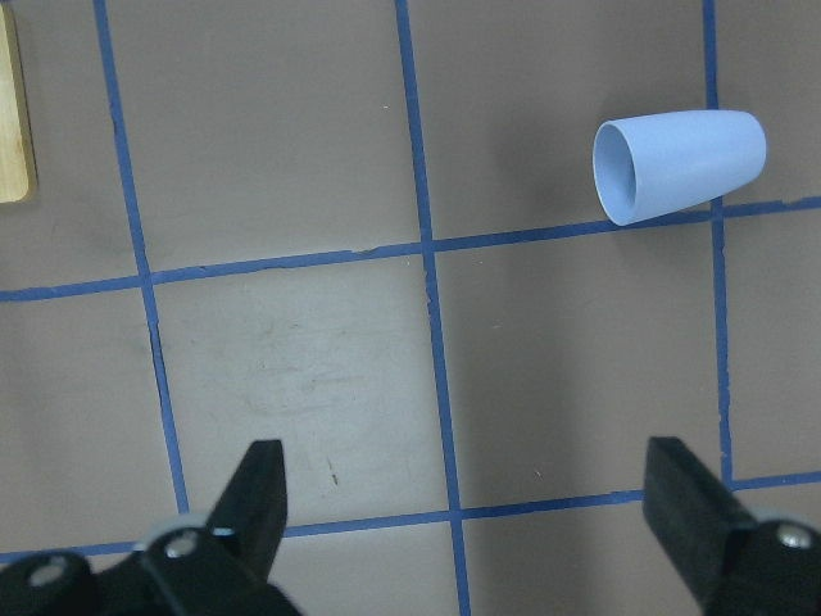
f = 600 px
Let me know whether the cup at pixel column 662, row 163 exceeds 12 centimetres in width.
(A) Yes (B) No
B
